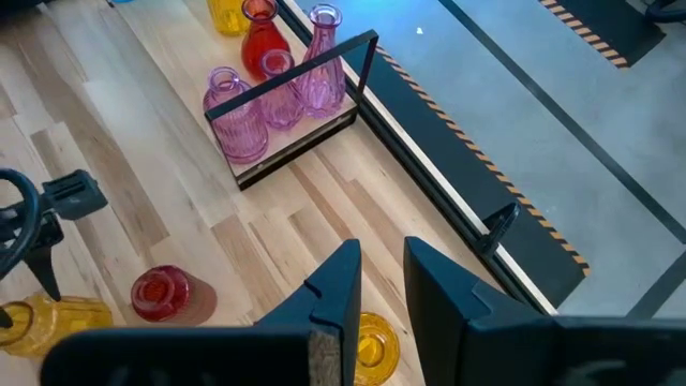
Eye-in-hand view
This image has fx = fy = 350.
In the pointing direction, the distance still to close between the jaws and the taller ribbed red vase at 263,39 is thirty-eight centimetres.
Taken left-right from the claw, the yellow vase at 48,320 is located twenty-eight centimetres left.
The lateral shift required before the jaws line up with the taller ribbed red vase at 263,39 is twelve centimetres left.
